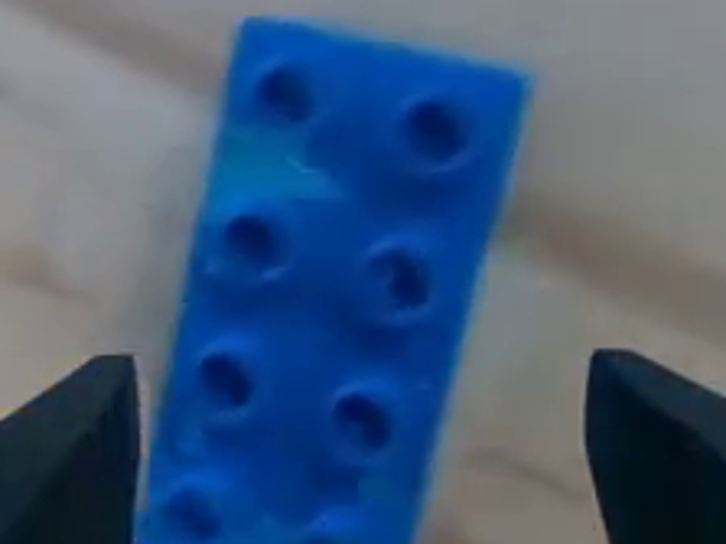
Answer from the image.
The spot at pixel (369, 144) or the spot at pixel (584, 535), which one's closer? Of the spot at pixel (584, 535) and the spot at pixel (369, 144), nearest the camera position is the spot at pixel (369, 144).
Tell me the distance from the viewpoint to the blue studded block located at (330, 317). The range from the camera to the blue studded block located at (330, 317) is 11.8 centimeters.
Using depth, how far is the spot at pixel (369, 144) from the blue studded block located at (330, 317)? The straight-line distance between the spot at pixel (369, 144) and the blue studded block located at (330, 317) is 2.0 centimeters.
